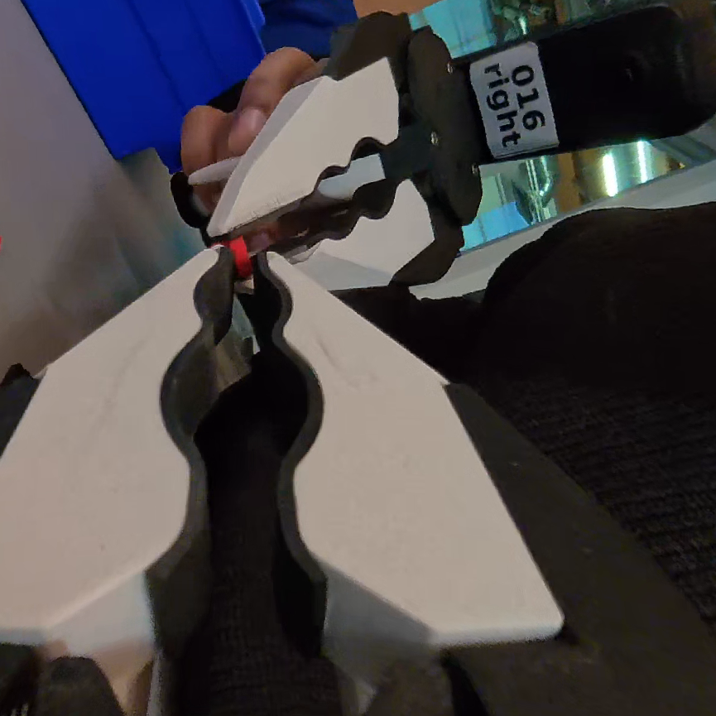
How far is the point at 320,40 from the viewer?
241.3 cm

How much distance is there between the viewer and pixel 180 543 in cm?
7.1

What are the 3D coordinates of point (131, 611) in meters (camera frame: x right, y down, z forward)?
(-0.024, 0.025, 0.066)

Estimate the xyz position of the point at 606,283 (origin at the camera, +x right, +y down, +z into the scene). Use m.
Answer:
(0.118, -0.039, 0.354)

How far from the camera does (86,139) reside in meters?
0.323

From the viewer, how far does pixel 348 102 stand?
7.51 inches

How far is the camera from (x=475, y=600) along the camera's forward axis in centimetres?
7.1

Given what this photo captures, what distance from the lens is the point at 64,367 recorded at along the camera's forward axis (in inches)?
3.65

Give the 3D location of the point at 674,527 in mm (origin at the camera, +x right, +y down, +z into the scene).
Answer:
(104, 57, 254)

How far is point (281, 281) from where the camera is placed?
0.393 feet

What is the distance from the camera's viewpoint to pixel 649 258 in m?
0.358

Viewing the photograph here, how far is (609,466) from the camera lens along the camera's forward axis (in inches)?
11.01
